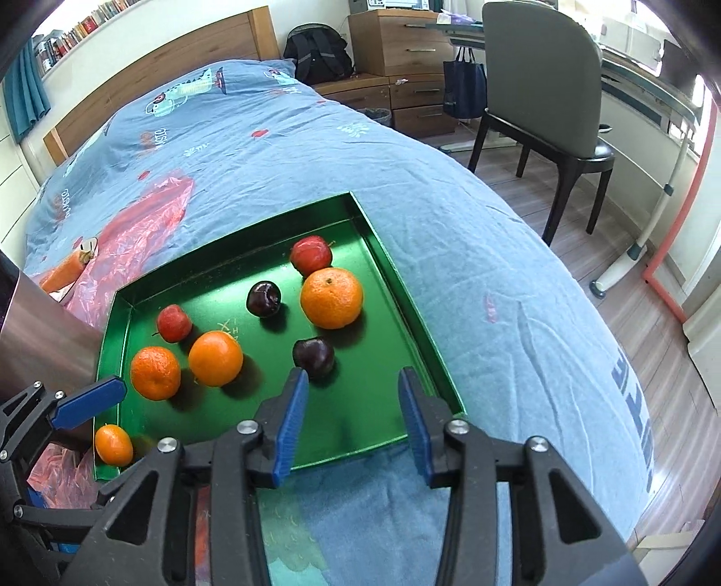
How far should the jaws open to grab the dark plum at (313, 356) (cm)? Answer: about 2.7 cm
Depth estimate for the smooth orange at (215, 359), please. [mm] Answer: about 170 mm
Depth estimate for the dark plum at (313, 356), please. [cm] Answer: about 17.2 cm
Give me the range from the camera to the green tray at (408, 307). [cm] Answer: about 18.1 cm
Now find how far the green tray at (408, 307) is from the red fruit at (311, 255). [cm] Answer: about 8.7 cm
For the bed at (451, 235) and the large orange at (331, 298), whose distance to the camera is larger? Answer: the bed
